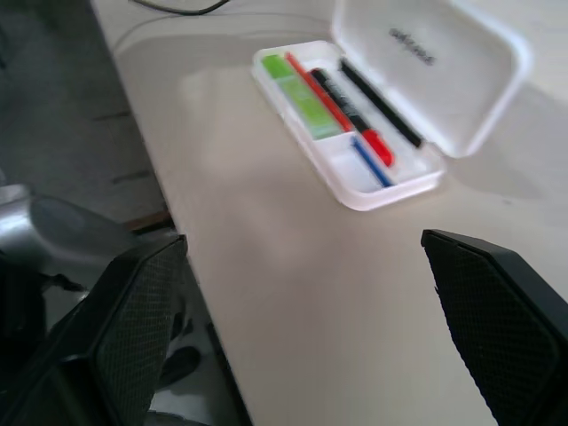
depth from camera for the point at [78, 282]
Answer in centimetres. ~40 cm
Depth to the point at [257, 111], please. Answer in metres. ~0.31 m
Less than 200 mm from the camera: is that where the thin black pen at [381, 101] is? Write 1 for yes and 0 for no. 0
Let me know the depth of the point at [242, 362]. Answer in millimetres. ~184 mm
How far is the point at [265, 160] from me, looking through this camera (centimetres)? ~28 cm
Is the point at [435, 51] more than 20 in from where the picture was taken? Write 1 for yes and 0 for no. 0
